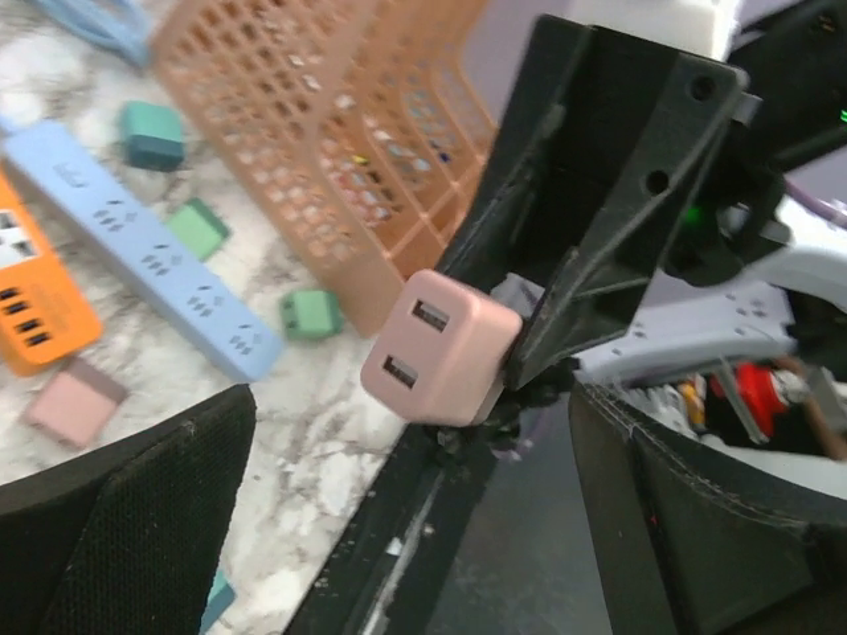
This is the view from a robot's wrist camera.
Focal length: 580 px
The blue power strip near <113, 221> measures 4.7 cm across.
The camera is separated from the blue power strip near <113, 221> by 39.8 cm.
